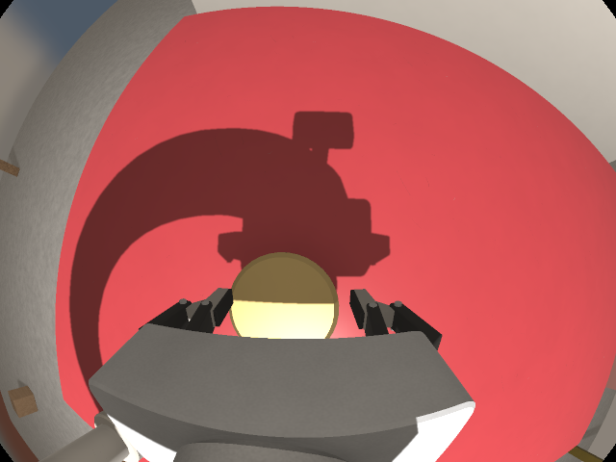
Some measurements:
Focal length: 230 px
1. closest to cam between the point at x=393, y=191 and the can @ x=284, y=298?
can @ x=284, y=298
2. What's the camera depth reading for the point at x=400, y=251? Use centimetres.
20.2
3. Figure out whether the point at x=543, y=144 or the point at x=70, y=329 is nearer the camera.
point at x=70, y=329
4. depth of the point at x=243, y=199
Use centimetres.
21.4
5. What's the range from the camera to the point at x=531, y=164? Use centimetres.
21.6
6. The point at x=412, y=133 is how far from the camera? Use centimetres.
22.3
